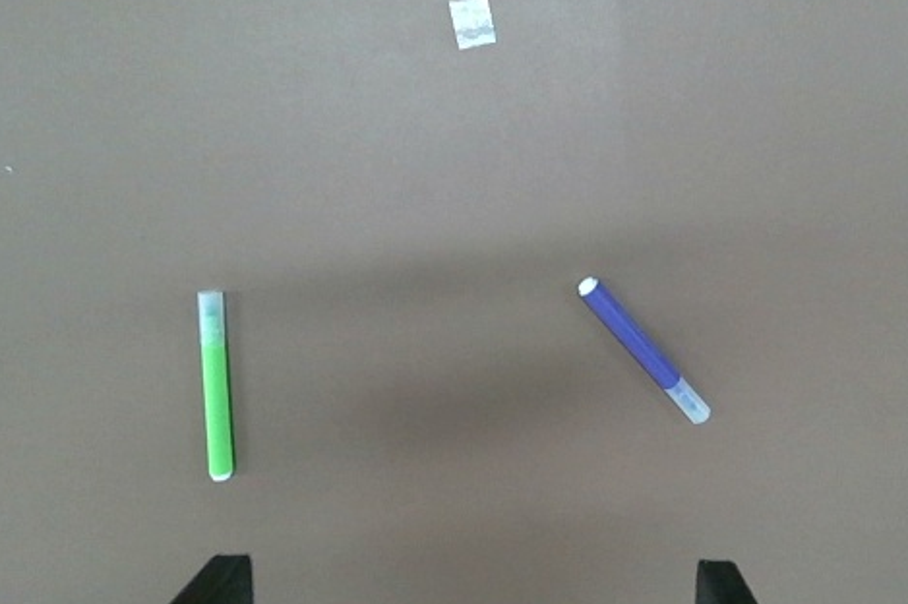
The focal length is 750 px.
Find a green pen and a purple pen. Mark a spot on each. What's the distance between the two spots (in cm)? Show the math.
Green pen: pixel (219, 444), depth ≈ 51.2 cm
Purple pen: pixel (593, 293), depth ≈ 50.4 cm
Difference in the image plane ≈ 27.5 cm
Depth difference = 51.2 - 50.4 = 0.8 cm
Distance = √(difference in the image plane² + depth difference²) = √(27.5² + 0.8²) = 27.5 cm
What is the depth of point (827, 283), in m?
0.522
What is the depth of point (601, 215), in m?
0.501
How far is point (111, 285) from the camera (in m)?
0.491
